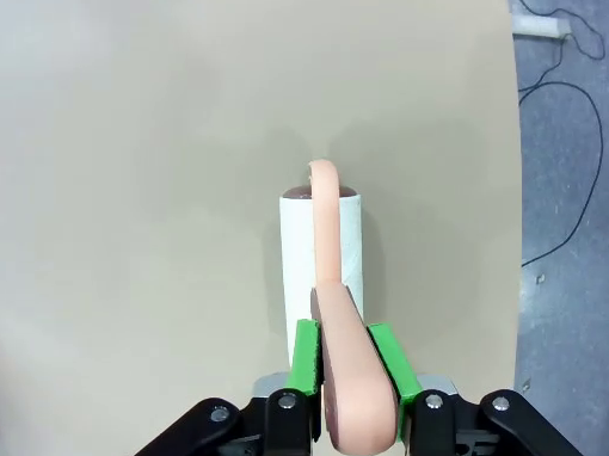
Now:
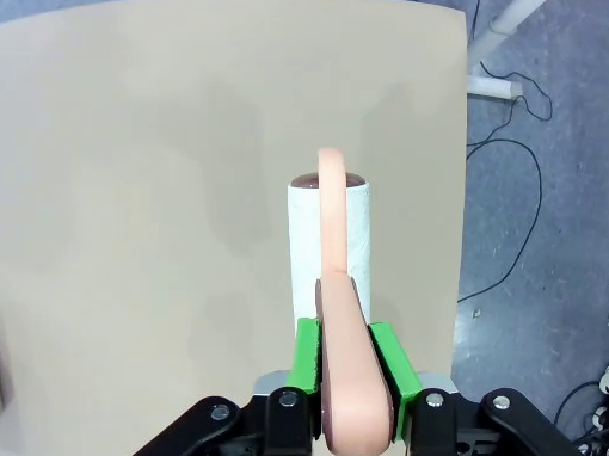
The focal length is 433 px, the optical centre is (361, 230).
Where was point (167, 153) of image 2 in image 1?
[109, 130]
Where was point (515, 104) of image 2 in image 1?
[564, 43]
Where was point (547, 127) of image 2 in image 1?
[601, 66]
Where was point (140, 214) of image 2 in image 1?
[86, 212]
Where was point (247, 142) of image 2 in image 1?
[205, 99]
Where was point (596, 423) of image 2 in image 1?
out of view
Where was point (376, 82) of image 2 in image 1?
out of view
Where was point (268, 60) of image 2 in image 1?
out of view
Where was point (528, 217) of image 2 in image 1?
[589, 169]
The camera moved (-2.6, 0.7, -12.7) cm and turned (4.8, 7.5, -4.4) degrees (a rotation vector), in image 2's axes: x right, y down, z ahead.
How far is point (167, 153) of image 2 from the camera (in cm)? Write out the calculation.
In image 1: (109, 130)
Lens distortion: too large to triangulate
Depth ≈ 37.5 cm
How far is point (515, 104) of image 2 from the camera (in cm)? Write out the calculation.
In image 1: (564, 43)
Lens distortion: too large to triangulate
Depth ≈ 135.2 cm
